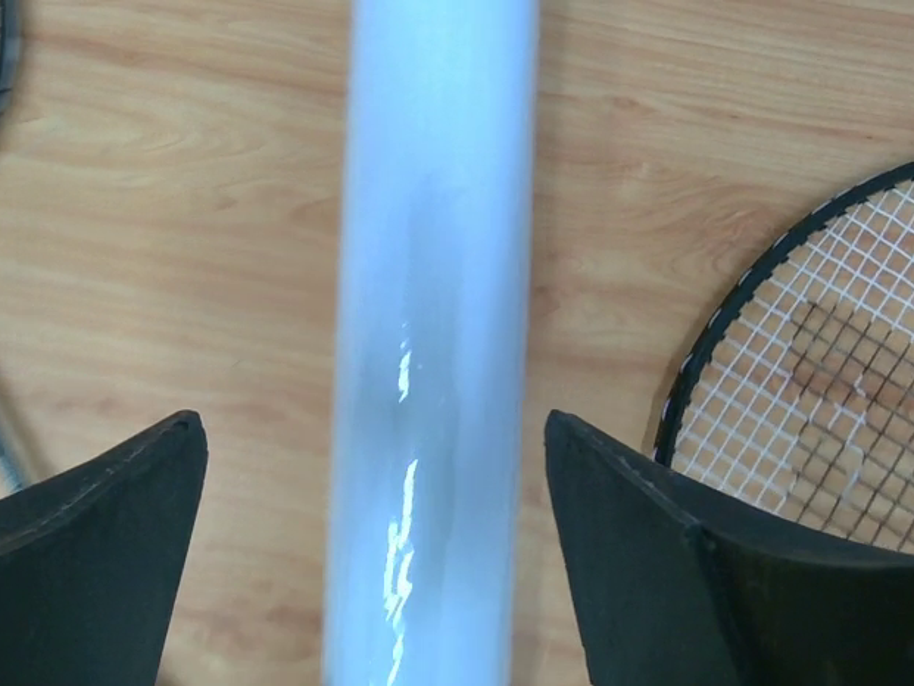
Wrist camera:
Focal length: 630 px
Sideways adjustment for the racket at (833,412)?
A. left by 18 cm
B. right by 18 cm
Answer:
B
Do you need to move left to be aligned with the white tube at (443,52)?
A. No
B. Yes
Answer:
A
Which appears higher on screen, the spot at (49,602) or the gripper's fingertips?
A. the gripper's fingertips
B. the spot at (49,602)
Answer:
A
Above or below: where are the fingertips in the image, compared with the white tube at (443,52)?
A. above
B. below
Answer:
B
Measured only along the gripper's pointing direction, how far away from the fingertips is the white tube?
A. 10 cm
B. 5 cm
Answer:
A
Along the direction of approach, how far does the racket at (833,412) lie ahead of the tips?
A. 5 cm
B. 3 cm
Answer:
A
